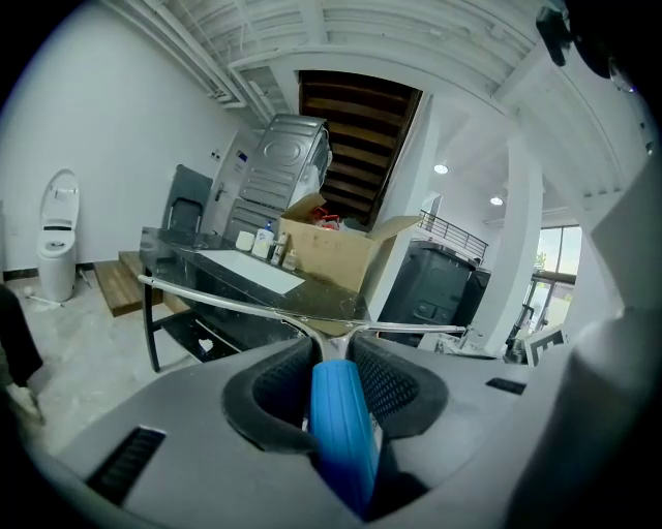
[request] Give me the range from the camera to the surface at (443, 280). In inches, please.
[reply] 42.0 in
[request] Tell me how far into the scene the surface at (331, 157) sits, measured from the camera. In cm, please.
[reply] 158.5 cm
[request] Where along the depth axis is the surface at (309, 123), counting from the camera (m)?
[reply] 1.054 m
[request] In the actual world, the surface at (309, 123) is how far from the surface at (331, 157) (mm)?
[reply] 563 mm
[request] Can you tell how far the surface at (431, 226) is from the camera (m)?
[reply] 4.243 m
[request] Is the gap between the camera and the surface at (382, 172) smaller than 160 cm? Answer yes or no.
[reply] No
